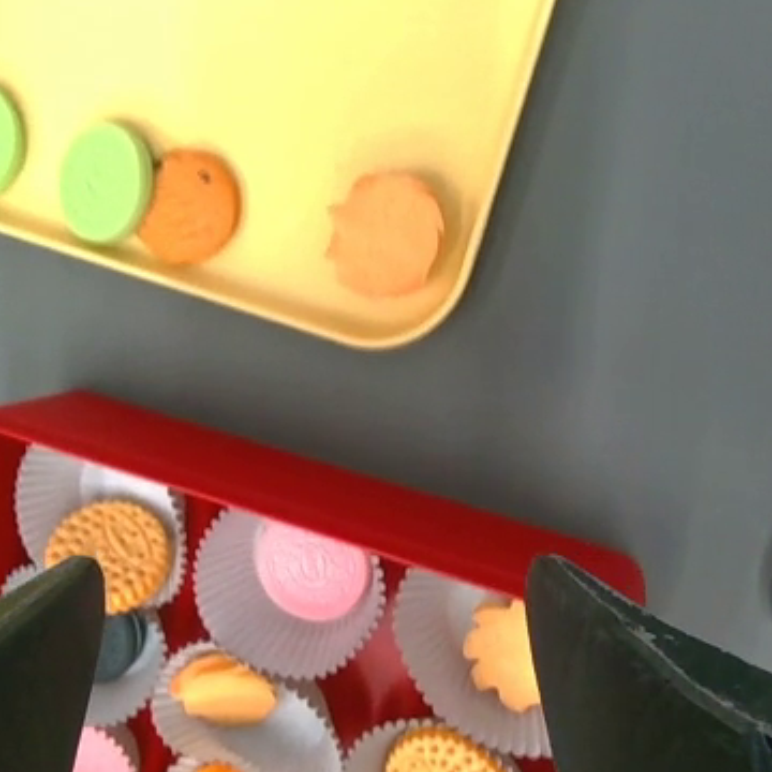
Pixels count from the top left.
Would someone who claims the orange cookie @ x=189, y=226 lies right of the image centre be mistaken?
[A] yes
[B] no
A
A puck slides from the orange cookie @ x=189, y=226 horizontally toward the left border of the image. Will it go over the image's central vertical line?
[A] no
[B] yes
A
